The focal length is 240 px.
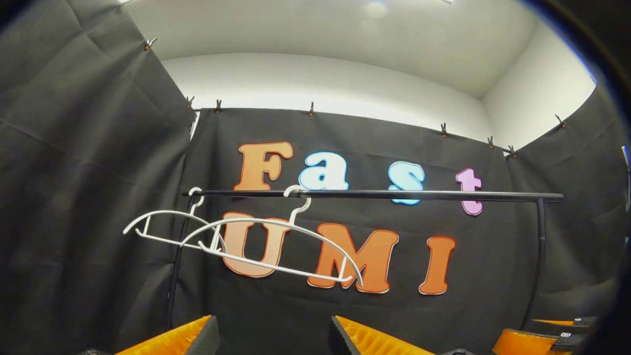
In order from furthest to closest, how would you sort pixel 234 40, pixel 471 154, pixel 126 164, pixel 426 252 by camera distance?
pixel 234 40 > pixel 471 154 > pixel 426 252 > pixel 126 164

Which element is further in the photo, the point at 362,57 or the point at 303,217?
the point at 362,57

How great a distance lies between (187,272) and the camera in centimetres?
87.7

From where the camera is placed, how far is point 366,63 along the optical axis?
7.257 feet

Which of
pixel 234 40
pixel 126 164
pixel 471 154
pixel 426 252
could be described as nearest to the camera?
pixel 126 164

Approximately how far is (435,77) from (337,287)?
2.535 metres

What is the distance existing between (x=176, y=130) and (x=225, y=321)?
1119 millimetres

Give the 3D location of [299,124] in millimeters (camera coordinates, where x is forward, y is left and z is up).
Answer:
(1221, 77, 321)

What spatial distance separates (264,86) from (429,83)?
67.26 inches

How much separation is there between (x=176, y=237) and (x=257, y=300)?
1.769 ft

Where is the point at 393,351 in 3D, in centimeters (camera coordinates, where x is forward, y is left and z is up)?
(8.6, -4.7, -10.0)

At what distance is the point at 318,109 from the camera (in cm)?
132.0

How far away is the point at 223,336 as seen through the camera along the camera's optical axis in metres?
0.755

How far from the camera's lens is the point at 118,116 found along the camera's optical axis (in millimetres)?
612

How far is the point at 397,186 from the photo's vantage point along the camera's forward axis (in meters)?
1.039

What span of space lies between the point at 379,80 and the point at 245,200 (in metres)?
1.884

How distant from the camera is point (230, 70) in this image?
6.759 ft

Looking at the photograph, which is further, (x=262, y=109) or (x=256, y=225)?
(x=262, y=109)

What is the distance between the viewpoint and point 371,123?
1233 millimetres

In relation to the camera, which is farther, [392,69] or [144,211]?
[392,69]

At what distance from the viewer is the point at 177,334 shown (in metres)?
0.091

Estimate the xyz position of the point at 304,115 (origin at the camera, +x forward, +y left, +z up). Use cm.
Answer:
(124.8, 5.3, 38.5)

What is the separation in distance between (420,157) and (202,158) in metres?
1.129
